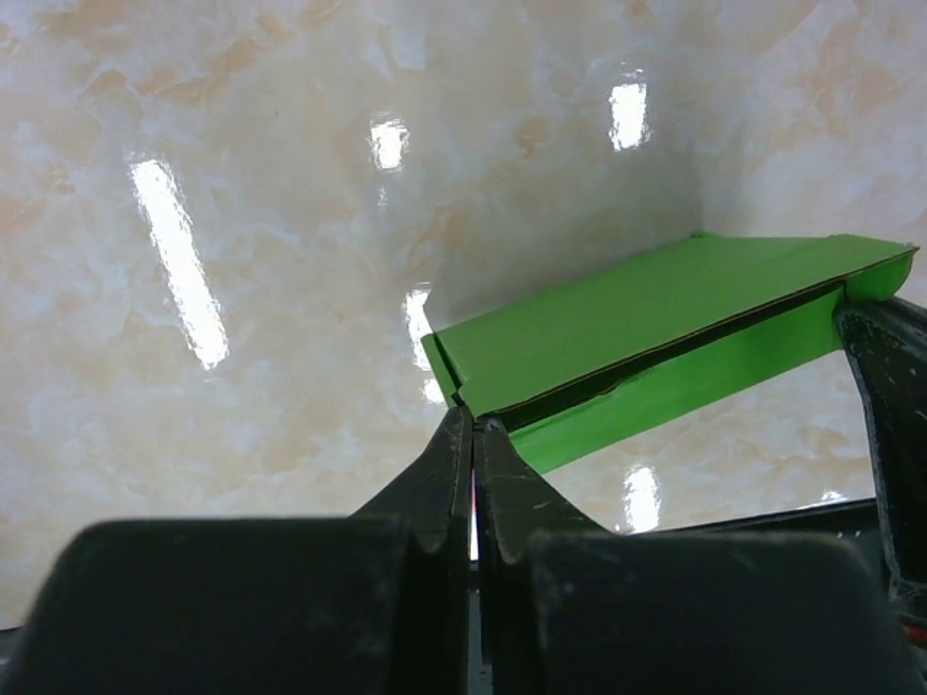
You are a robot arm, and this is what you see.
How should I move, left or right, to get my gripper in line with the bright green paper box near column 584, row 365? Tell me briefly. Right, no doubt.
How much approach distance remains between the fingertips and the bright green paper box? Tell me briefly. Close to 1.3 cm.
